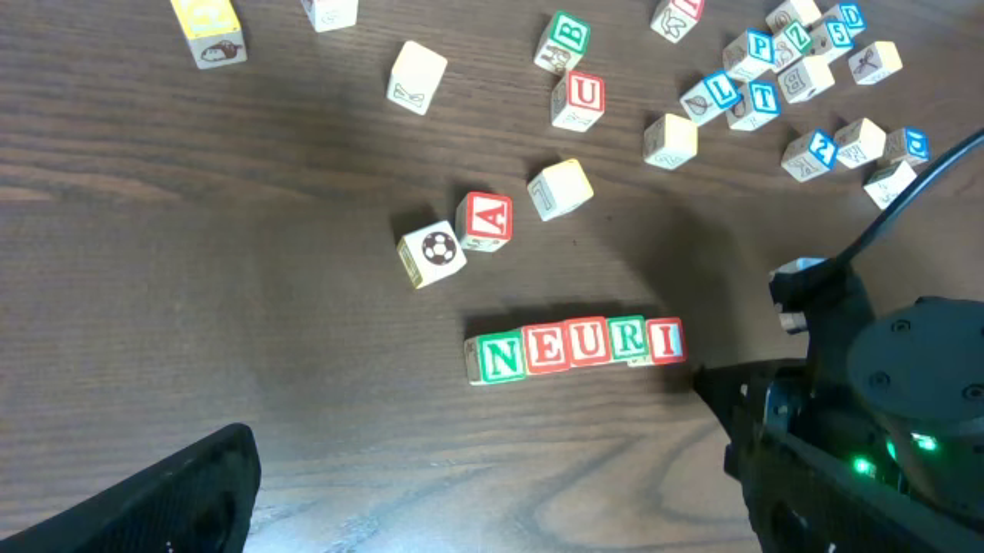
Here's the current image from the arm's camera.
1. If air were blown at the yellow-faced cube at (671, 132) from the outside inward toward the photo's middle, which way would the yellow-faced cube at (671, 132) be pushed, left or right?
left
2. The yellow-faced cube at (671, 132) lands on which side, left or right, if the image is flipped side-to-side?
left
